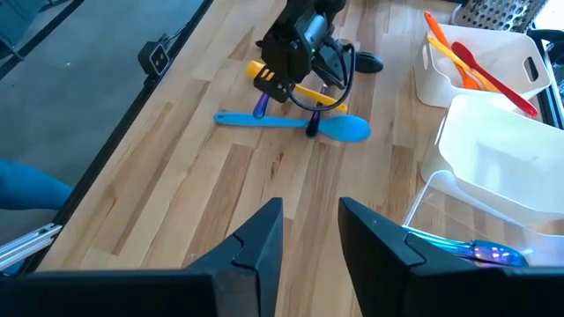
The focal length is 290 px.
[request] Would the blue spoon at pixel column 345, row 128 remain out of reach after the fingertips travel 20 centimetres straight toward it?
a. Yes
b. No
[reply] a
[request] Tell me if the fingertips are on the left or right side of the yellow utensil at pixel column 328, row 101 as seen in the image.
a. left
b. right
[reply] a
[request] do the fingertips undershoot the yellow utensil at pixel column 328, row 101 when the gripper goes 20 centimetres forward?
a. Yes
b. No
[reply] a
